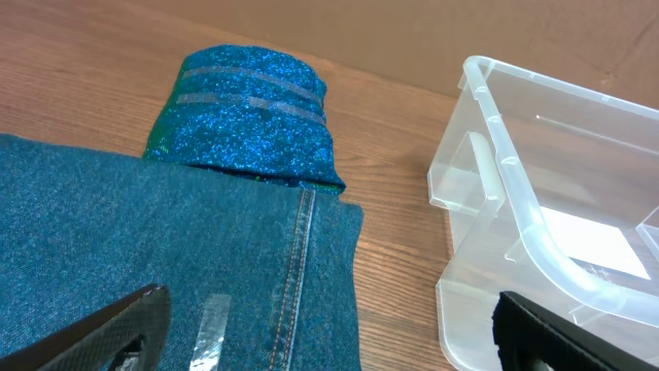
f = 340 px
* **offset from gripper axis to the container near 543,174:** right 250 mm, down 88 mm
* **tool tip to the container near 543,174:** 391 mm
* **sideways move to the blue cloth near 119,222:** left 152 mm
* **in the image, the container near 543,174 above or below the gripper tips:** above
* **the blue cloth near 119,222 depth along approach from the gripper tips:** 132 mm
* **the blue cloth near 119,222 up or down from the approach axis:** down
